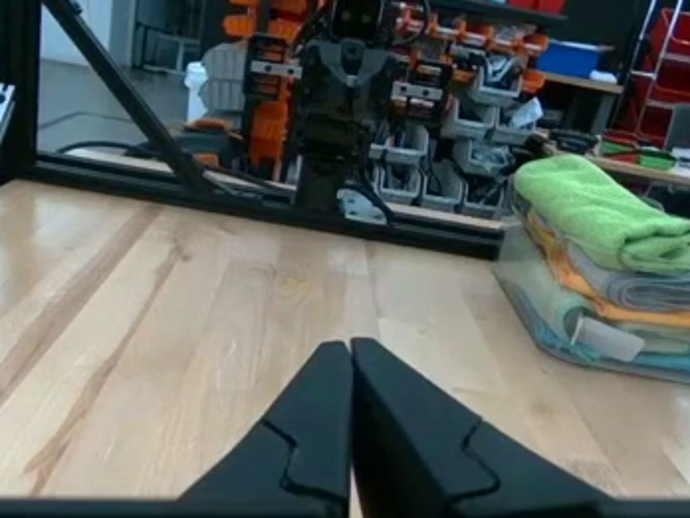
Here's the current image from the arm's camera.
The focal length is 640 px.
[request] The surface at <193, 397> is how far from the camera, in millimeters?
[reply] 393
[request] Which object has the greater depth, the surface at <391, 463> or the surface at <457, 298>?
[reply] surface at <457, 298>
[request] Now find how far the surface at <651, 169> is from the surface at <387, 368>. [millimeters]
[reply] 2471
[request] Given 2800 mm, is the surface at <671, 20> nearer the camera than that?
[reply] No
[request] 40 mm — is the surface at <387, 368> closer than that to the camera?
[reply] No
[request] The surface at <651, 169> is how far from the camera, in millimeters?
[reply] 2311
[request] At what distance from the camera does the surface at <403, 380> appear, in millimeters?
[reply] 88
